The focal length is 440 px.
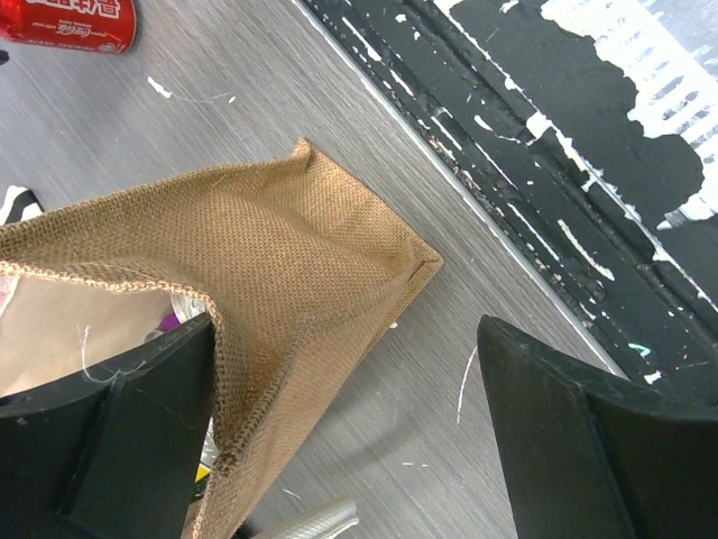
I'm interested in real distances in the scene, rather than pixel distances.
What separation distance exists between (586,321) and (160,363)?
0.903 ft

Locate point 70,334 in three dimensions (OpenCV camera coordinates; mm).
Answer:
(-211, 45, 318)

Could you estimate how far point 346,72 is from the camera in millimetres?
318

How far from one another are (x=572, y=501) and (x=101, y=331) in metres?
0.345

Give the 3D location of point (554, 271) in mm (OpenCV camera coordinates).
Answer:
(130, 0, 291)

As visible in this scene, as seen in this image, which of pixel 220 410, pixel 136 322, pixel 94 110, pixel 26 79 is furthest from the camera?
pixel 26 79

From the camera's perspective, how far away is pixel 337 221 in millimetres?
324

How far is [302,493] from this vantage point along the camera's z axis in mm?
490

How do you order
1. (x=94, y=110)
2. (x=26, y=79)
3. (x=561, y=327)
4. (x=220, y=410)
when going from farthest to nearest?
(x=26, y=79) > (x=94, y=110) > (x=561, y=327) > (x=220, y=410)

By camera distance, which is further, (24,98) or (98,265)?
(24,98)

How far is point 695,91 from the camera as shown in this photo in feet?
0.747

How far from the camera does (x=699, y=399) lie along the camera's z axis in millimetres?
272

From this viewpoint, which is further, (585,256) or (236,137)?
(236,137)

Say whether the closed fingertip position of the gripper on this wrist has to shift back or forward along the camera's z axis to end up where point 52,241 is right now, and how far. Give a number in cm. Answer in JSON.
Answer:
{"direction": "forward", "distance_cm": 1.9}

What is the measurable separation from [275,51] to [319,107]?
2.24 inches

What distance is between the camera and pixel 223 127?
1.268 ft

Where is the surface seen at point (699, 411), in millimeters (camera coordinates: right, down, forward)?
(56, 23, 72)

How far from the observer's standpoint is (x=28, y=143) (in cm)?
54.1

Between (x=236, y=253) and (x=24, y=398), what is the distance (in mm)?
162

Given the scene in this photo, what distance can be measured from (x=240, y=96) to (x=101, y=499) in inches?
13.81

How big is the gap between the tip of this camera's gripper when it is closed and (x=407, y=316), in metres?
0.211

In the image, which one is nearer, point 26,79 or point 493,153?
point 493,153

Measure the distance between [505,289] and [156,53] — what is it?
36.8 centimetres

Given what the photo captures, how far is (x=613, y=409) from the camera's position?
0.240ft

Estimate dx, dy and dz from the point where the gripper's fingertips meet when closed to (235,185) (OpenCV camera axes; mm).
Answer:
(-76, -71, 128)

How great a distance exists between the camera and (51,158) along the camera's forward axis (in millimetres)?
528

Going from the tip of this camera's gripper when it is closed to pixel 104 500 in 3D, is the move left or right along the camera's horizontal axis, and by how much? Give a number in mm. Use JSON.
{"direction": "left", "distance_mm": 43}
